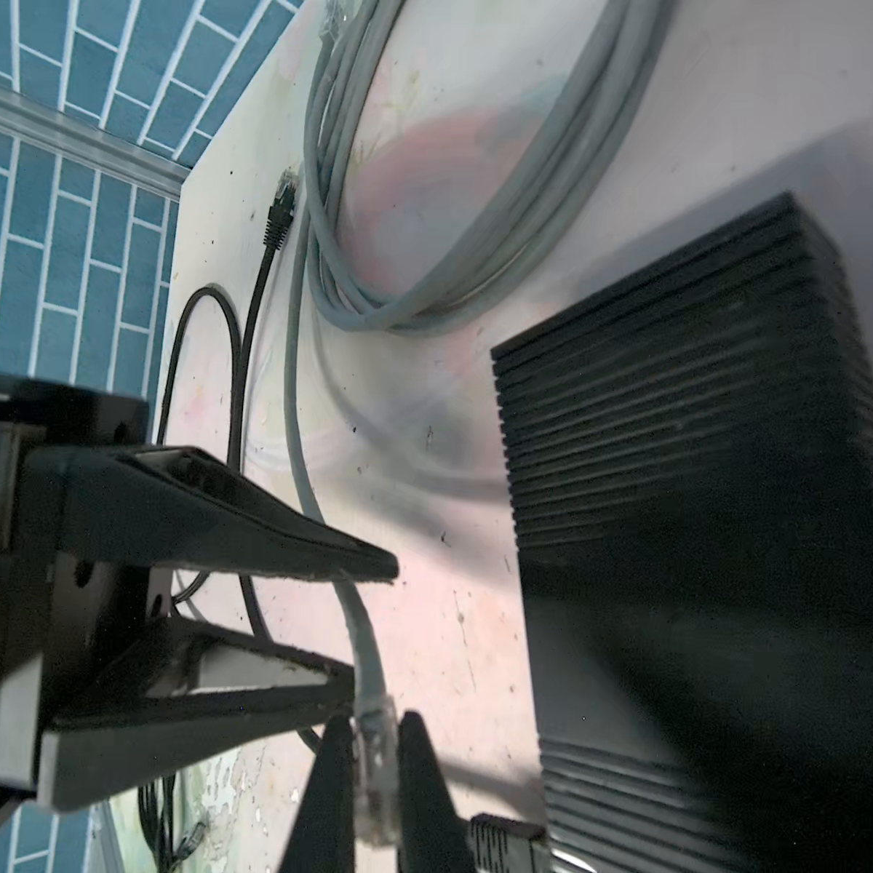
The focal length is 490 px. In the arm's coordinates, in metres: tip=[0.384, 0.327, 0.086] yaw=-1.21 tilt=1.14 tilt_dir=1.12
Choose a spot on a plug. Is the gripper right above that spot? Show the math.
Plug: pixel (374, 787)
Spot straight below the gripper: (508, 709)
Offset right in the picture ~ 0.013 m, ignoring height (the point only appears left of the landing spot because of the viewpoint)
Offset up in the picture ~ -0.004 m
Picture right, in the arm's axes = (cos(yaw), sin(yaw)) = (cos(-1.21), sin(-1.21)) = (0.353, -0.936)
Picture up, in the arm's axes = (-sin(yaw), cos(yaw)) = (0.936, 0.353)
Move = offset right * picture right + offset up * picture up = 0.013 * (0.353, -0.936) + (-0.004) * (0.936, 0.353) = (0.001, -0.014) m
Target = tip + move = (0.384, 0.327) + (0.001, -0.014) = (0.385, 0.313) m
Length of the move = sqrt(0.001**2 + (-0.014)**2) = 0.014 m
Lined up (within 0.02 m)? 0.014 < 0.02, so yes
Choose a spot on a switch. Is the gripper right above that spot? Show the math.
Switch: pixel (719, 492)
Spot straight below the gripper: (508, 709)
Offset right in the picture ~ 0.051 m
Offset up in the picture ~ 0.042 m
Picture right, in the arm's axes = (cos(yaw), sin(yaw)) = (cos(-1.21), sin(-1.21)) = (0.353, -0.936)
Picture up, in the arm's axes = (-sin(yaw), cos(yaw)) = (0.936, 0.353)
Move = offset right * picture right + offset up * picture up = 0.051 * (0.353, -0.936) + 0.042 * (0.936, 0.353) = (0.057, -0.033) m
Target = tip + move = (0.384, 0.327) + (0.057, -0.033) = (0.441, 0.294) m
Length of the move = sqrt(0.057**2 + (-0.033)**2) = 0.066 m
Lined up (within 0.02 m)? 0.066 >= 0.02, so no
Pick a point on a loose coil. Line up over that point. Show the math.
Loose coil: pixel (414, 227)
Spot straight below the gripper: (508, 709)
Offset right in the picture ~ -0.050 m
Offset up in the picture ~ 0.167 m
Picture right, in the arm's axes = (cos(yaw), sin(yaw)) = (cos(-1.21), sin(-1.21)) = (0.353, -0.936)
Picture up, in the arm's axes = (-sin(yaw), cos(yaw)) = (0.936, 0.353)
Move = offset right * picture right + offset up * picture up = -0.050 * (0.353, -0.936) + 0.167 * (0.936, 0.353) = (0.139, 0.106) m
Target = tip + move = (0.384, 0.327) + (0.139, 0.106) = (0.523, 0.433) m
Length of the move = sqrt(0.139**2 + 0.106**2) = 0.175 m
Lined up before the move (within 0.02 m)? 0.175 >= 0.02, so no
